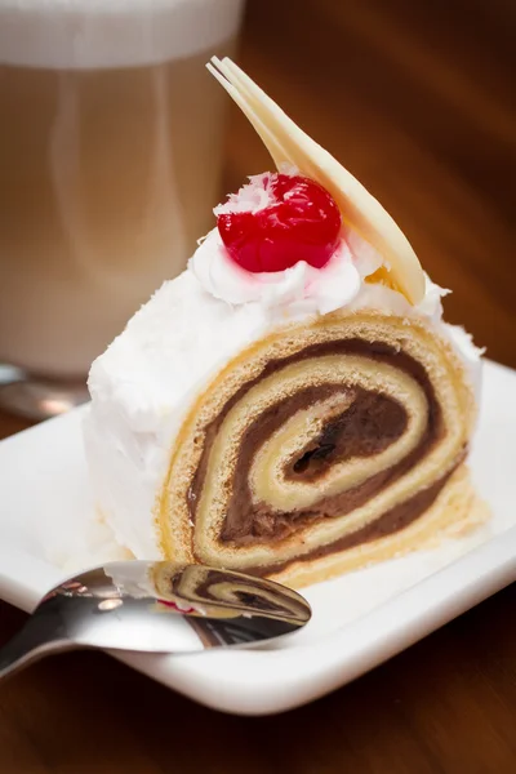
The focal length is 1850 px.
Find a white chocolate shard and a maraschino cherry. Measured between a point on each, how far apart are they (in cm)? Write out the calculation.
White chocolate shard: pixel (327, 176), depth: about 34.2 cm
Maraschino cherry: pixel (284, 226), depth: about 33.6 cm
Offset in the image plane: about 1.3 cm
Depth offset = 34.2 - 33.6 = 0.6 cm
Distance = sqrt(offset in the image plane^2 + depth offset^2) = sqrt(1.3^2 + 0.6^2) = 1.4 cm
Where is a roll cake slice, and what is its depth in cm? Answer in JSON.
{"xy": [287, 386], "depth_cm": 35.3}
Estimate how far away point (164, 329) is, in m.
0.346
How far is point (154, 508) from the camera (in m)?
0.342
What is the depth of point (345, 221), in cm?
34.8
